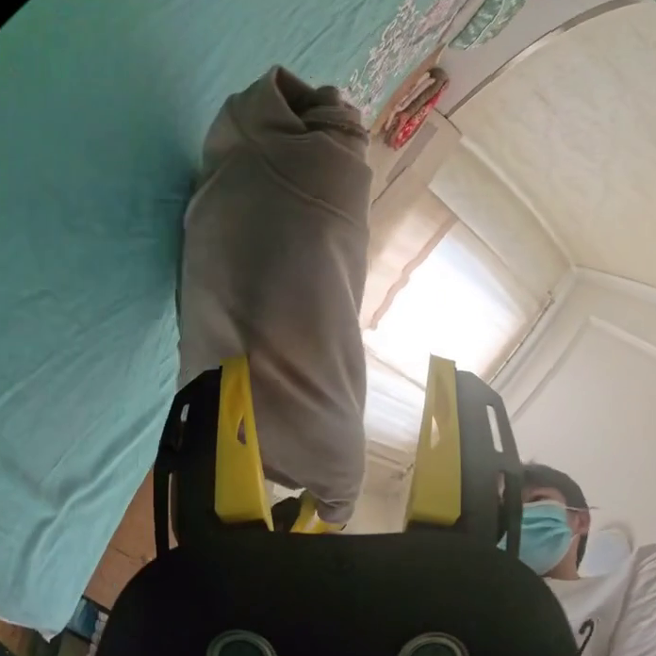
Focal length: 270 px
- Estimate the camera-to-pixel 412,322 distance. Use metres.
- 2.29 meters
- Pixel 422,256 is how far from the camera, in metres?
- 2.08 meters
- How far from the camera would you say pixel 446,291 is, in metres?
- 2.19 meters
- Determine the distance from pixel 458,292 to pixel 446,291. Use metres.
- 0.12 meters
